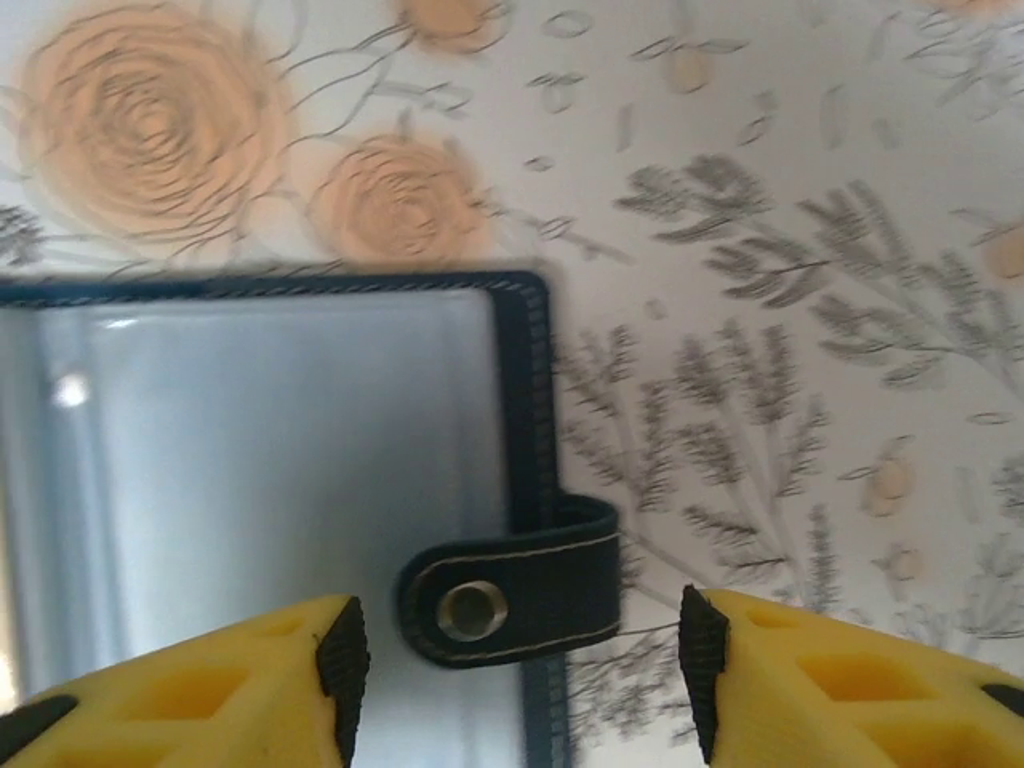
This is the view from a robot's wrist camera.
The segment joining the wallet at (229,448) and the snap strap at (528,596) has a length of 58 mm.
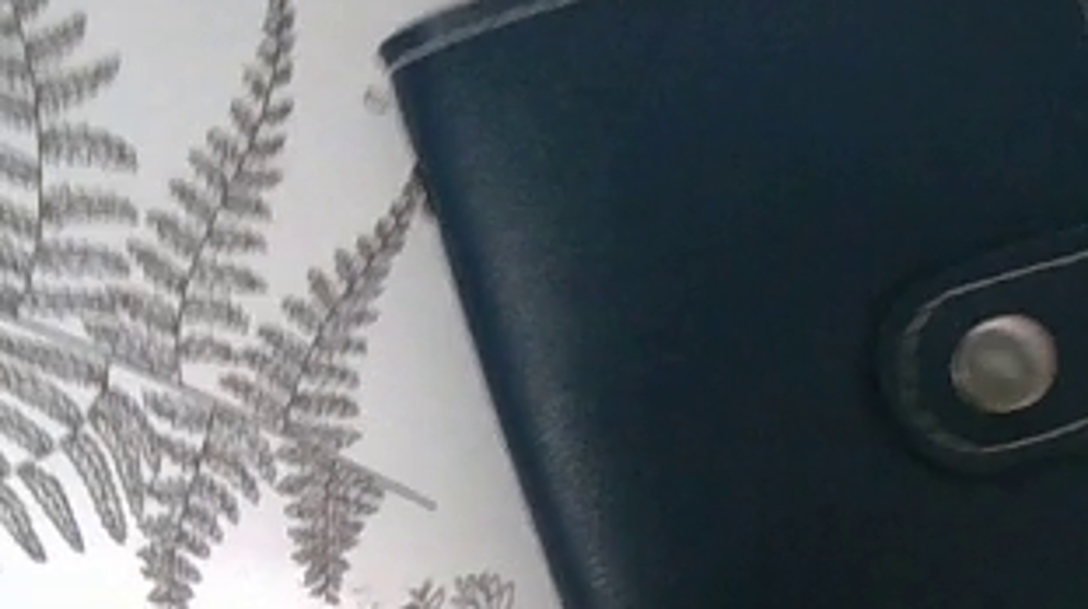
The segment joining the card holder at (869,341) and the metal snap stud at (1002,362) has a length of 14 mm.
